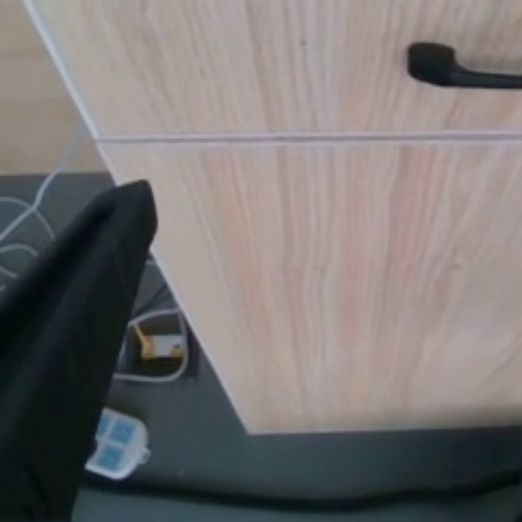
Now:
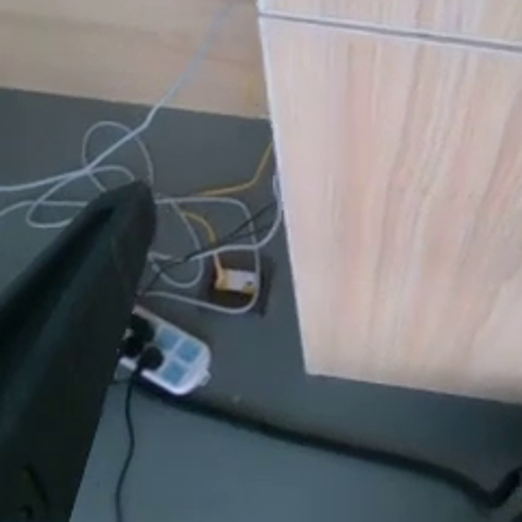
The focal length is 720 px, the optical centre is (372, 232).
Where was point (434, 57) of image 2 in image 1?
[297, 156]
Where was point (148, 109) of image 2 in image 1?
[44, 178]
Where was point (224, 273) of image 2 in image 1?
[148, 341]
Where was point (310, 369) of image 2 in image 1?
[251, 431]
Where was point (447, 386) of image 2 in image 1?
[394, 424]
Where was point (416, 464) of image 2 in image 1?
[376, 507]
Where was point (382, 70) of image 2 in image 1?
[245, 173]
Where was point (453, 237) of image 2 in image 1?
[364, 304]
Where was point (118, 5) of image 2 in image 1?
out of view
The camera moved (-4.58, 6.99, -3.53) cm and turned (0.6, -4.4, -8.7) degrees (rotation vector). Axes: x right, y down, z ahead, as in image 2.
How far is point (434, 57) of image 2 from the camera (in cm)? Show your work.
Same point in image 1: (297, 156)
Lens distortion: small
Without the rotation = (297, 156) rotated by (-0.6, 4.4, 8.7) degrees = (364, 158)
Parallax in y = 158 - 57 = 101 px
Pixels from centre = 158 - 232 = -74 px
Depth = (focal length * move down - pixels from centre * move ahead) / parallax = (720 * 6.99 - (-74) * (-3.53)) / 101 = (5032.8 - 261.22) / 101 = 4771.58 / 101 = 47.2 cm
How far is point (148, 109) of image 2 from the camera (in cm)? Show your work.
Same point in image 1: (44, 178)
Lens distortion: small
Without the rotation = (44, 178) rotated by (-0.6, 4.4, 8.7) degrees = (120, 144)
Parallax in y = 144 - 109 = 35 px
Pixels from centre = 144 - 232 = -88 px
Depth = (focal length * move down - pixels from centre * move ahead) / parallax = (720 * 6.99 - (-88) * (-3.53)) / 35 = (5032.8 - 310.64) / 35 = 4722.16 / 35 = 134.9 cm
